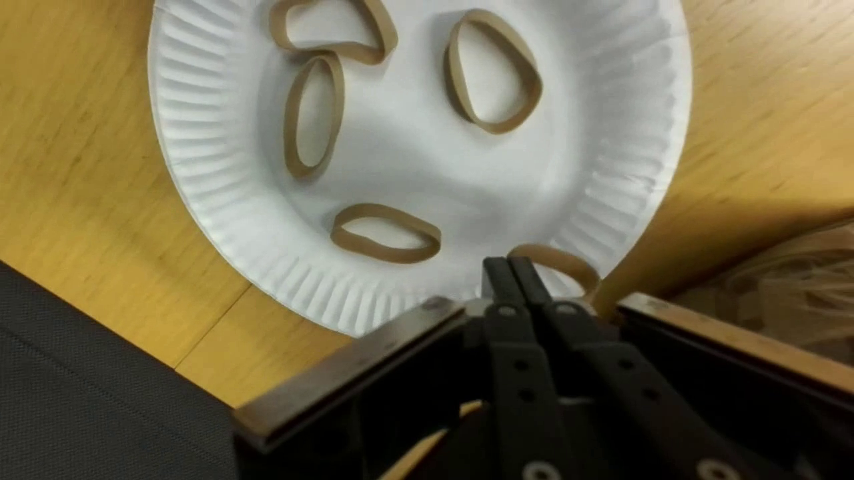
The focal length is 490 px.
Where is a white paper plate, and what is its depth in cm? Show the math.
Location: (200, 107)
Opposite edges: (168, 168), (676, 168)
Size in pixels = 676 - 168 = 508 px
True size ≈ 22.2 cm
Depth = focal length * true size / size in pixels = 490 * 22.2 / 508 = 21.4 cm
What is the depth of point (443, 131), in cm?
21.7
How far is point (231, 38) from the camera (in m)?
0.207
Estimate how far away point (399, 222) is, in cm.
23.8
